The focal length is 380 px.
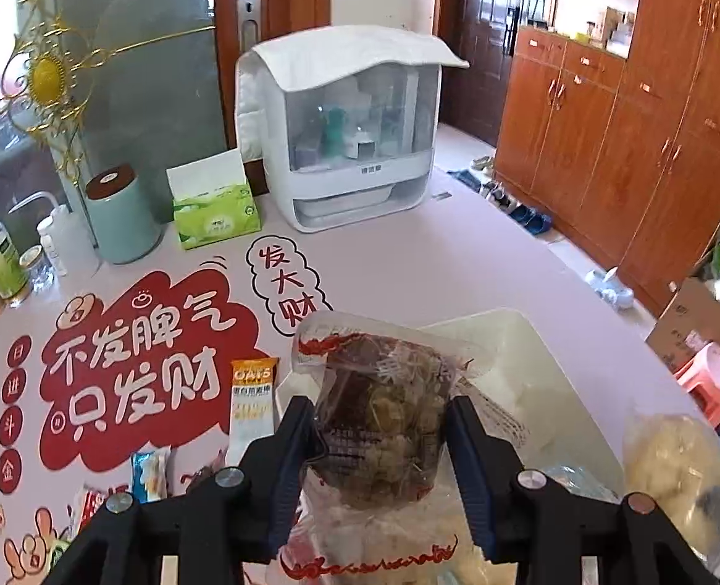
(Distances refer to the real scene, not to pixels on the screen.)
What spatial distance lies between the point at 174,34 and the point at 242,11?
0.113 metres

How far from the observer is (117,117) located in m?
0.485

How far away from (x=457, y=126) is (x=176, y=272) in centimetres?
308.0

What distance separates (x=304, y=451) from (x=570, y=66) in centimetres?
203.6

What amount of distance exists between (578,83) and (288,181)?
67.41 inches

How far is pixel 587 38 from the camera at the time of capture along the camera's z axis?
1.278 metres

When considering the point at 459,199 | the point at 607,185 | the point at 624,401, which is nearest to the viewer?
the point at 624,401

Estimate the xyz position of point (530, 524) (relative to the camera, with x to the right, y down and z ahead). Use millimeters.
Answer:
(34, 46, 60)

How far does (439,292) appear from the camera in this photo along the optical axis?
1.613 ft

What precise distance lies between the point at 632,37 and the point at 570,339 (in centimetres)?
159.8

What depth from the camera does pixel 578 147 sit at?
5.175 feet

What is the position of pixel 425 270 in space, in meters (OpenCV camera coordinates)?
(0.091, -0.030, 0.523)

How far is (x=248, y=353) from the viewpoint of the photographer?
41.7cm

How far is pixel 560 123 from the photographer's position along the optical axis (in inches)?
63.58

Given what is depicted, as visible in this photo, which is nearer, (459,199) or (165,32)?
(165,32)

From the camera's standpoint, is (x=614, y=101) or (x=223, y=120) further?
(x=614, y=101)

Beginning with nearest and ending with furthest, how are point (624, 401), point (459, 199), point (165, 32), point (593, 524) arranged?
point (593, 524) → point (624, 401) → point (165, 32) → point (459, 199)

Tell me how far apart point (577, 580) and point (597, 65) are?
1970mm

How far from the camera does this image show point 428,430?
98 mm

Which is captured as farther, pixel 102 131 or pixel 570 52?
pixel 570 52

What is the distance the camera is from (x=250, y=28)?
0.489m

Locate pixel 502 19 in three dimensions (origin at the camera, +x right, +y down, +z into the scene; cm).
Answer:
(101.3, -202.0, 210.8)

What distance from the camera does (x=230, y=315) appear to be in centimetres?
45.8
